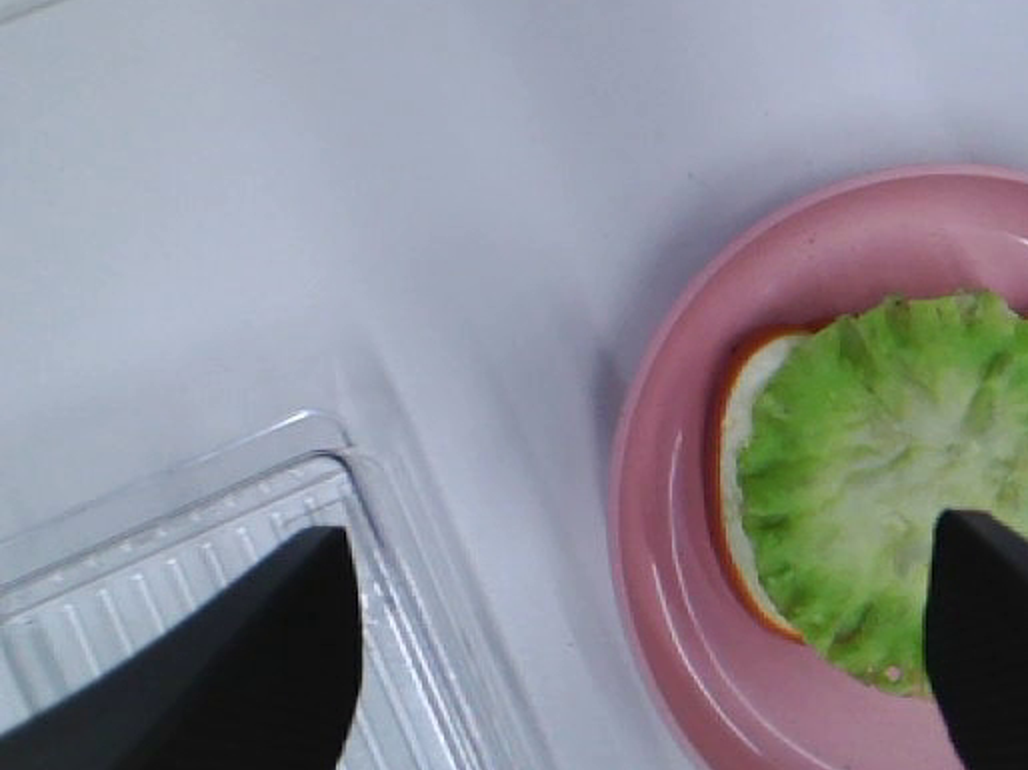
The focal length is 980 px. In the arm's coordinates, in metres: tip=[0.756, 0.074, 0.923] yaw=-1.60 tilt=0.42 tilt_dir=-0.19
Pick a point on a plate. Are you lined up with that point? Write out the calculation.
Plate: pixel (837, 763)
Where the gripper would land: (578, 460)
Offset right in the picture: about 0.081 m
Offset up in the picture: about -0.090 m
Picture right, in the arm's axes = (cos(yaw), sin(yaw)) = (cos(-1.60), sin(-1.60)) = (-0.029, -1.000)
Picture up, in the arm's axes = (-sin(yaw), cos(yaw)) = (1.000, -0.029)
Move = offset right * picture right + offset up * picture up = 0.081 * (-0.029, -1.000) + (-0.090) * (1.000, -0.029) = (-0.092, -0.078) m
Target = tip + move = (0.756, 0.074) + (-0.092, -0.078) = (0.664, -0.004) m
Length of the move = sqrt((-0.092)^2 + (-0.078)^2) = 0.121 m
Lined up (within 0.02 m)? 0.121 >= 0.02, so no
